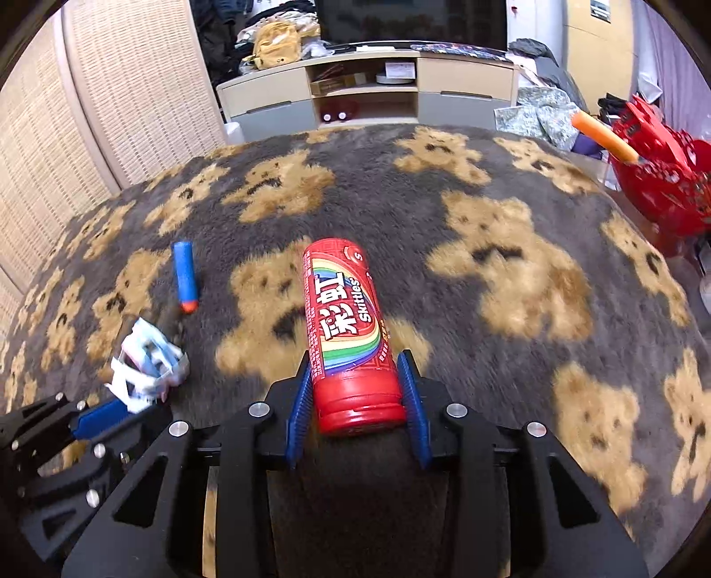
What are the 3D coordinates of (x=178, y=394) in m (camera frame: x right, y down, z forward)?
(-0.096, 0.056, 0.120)

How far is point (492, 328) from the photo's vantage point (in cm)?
12.4

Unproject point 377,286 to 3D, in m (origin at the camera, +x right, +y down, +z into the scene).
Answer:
(0.012, -0.003, 0.148)

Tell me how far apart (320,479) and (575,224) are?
244 mm

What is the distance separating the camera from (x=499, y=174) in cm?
21.0

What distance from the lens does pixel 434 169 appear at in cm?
22.1

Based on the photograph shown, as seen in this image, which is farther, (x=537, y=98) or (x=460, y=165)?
(x=537, y=98)

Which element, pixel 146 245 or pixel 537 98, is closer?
pixel 146 245

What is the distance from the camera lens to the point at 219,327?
144 millimetres

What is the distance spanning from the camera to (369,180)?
0.713ft

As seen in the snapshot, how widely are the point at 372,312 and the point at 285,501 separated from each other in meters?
0.090

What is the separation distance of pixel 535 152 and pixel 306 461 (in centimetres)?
36.7

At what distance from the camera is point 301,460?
0.320 ft

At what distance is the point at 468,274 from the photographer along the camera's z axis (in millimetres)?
145

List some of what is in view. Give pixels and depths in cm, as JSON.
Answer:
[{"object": "bear-print blanket", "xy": [511, 222], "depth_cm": 16.9}]

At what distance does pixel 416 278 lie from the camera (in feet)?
0.488

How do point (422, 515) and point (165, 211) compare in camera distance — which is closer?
point (422, 515)

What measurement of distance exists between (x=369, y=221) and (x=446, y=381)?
117 millimetres
